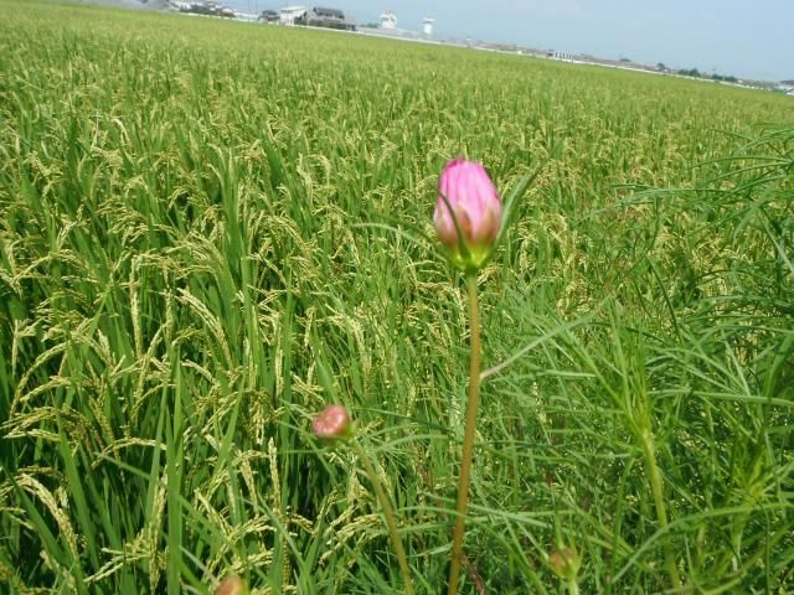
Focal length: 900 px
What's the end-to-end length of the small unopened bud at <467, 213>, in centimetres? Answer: It measures roughly 2.7 centimetres.
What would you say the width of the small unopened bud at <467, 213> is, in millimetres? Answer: Something like 16 millimetres.
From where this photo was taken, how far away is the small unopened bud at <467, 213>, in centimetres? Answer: Approximately 22.1 centimetres.
